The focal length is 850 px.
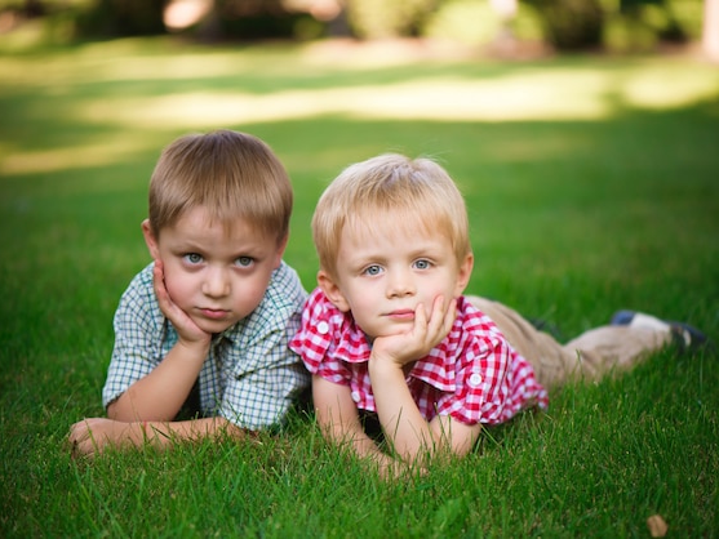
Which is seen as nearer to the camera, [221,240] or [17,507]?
[17,507]

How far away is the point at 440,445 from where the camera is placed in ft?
8.90

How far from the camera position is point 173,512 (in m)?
2.35

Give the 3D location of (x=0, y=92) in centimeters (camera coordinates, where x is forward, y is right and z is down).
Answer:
(2197, -922, -456)

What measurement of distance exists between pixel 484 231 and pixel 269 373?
14.7 ft

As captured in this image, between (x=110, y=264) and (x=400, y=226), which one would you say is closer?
(x=400, y=226)

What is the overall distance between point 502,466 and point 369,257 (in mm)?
783

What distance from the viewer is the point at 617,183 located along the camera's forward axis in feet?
31.7

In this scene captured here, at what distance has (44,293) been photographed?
4.80m

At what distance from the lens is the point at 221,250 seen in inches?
113

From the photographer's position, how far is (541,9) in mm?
31254

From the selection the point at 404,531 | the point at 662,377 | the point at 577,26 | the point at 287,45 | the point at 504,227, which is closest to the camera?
the point at 404,531

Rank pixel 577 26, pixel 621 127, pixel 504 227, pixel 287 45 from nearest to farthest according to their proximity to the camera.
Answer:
pixel 504 227 → pixel 621 127 → pixel 577 26 → pixel 287 45

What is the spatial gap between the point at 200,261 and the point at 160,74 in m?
24.0

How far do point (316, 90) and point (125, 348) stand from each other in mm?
18900

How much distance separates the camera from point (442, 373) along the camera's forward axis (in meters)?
2.95

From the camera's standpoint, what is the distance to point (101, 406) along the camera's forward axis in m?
3.30

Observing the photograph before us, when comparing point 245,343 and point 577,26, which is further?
point 577,26

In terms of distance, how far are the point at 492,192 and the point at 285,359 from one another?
6589mm

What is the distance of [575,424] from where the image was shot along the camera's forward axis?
9.48ft

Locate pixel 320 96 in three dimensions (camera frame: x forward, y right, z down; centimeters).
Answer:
(2036, -93, -415)

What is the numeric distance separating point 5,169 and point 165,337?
943 centimetres

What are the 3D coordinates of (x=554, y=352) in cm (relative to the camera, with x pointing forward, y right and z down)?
(382, 88, 37)
